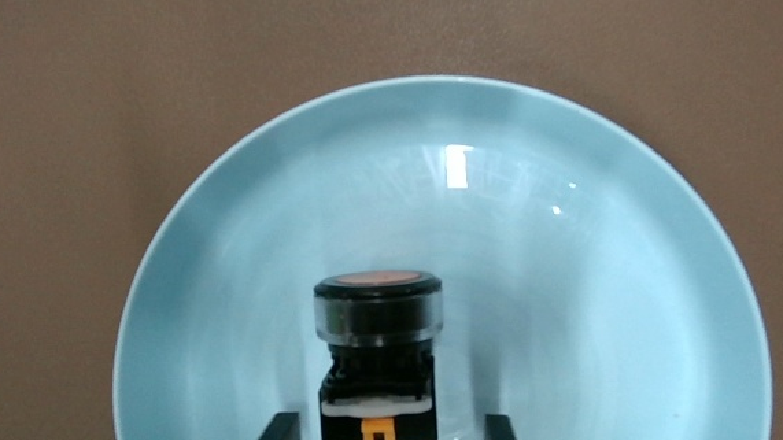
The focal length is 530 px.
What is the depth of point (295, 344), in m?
0.166
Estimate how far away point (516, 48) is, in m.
0.160
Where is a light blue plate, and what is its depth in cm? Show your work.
Location: (604, 324)
Endpoints: (121, 328), (763, 328)
Span in the image = 763 - 121 = 642 px
True span ≈ 17.9 cm
Distance = focal length · true span / span in the image = 530 · 17.9 / 642 = 14.8 cm
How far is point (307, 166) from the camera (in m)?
0.154
